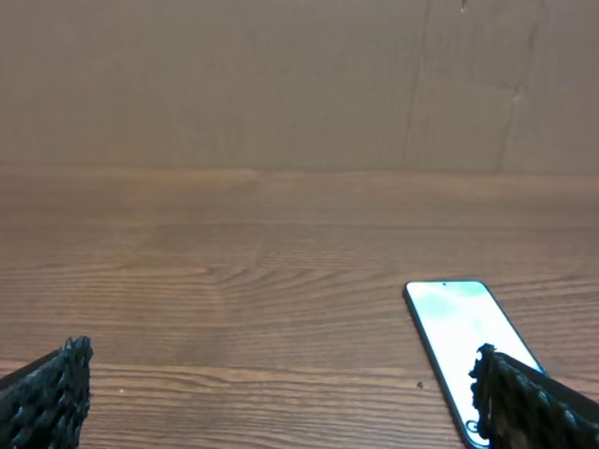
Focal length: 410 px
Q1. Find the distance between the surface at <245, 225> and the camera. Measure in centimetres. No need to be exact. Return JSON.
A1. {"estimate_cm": 47}

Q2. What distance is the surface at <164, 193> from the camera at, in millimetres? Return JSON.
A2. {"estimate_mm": 538}

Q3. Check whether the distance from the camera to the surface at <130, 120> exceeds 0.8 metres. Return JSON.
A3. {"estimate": false}

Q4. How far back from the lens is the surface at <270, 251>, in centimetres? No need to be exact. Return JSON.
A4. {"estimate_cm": 43}

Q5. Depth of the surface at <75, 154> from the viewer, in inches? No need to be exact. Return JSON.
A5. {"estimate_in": 24}

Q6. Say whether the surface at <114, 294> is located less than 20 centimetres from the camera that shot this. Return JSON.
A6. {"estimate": false}

